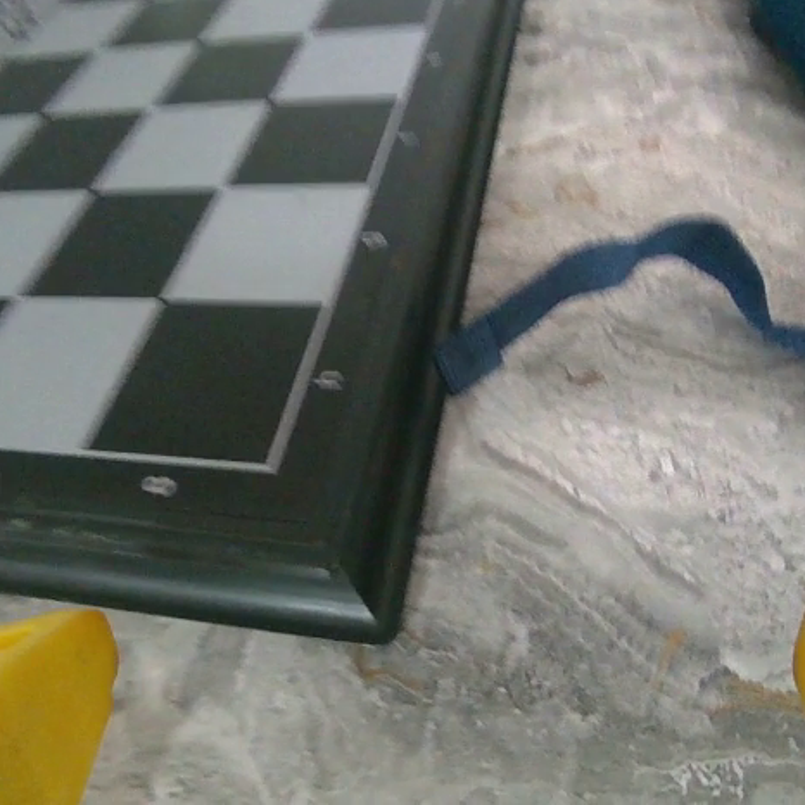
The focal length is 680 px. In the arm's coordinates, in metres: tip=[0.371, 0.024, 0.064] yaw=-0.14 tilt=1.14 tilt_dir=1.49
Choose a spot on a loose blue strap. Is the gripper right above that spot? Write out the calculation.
Loose blue strap: at (709, 246)
Where the gripper would land: (480, 728)
Offset right in the image ~ 0.062 m
Offset up in the image ~ 0.100 m
Image right, in the arm's axes = (cos(yaw), sin(yaw)) = (cos(-0.14), sin(-0.14)) = (0.990, -0.140)
Image up, in the arm's axes = (-sin(yaw), cos(yaw)) = (0.140, 0.990)
Move = offset right * image right + offset up * image up = 0.062 * (0.990, -0.140) + 0.100 * (0.140, 0.990) = (0.075, 0.090) m
Target = tip + move = (0.371, 0.024) + (0.075, 0.090) = (0.446, 0.114) m
Distance to move = sqrt(0.075**2 + 0.090**2) = 0.117 m
Lined up (within 0.02 m)? 0.117 >= 0.02, so no
